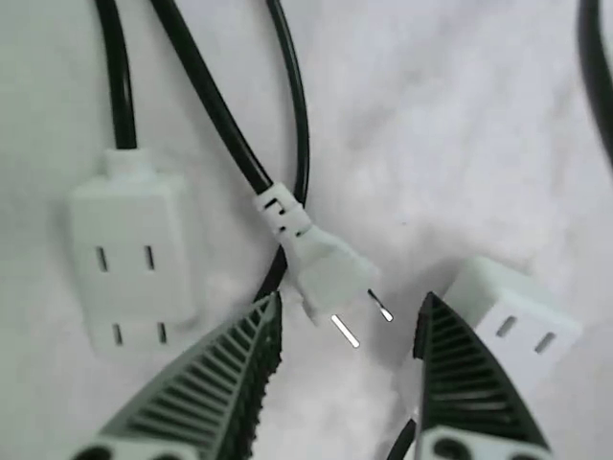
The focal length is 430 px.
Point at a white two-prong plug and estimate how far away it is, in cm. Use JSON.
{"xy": [329, 272], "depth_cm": 12.2}
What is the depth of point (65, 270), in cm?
13.6
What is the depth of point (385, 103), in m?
0.12
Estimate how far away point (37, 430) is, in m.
0.15
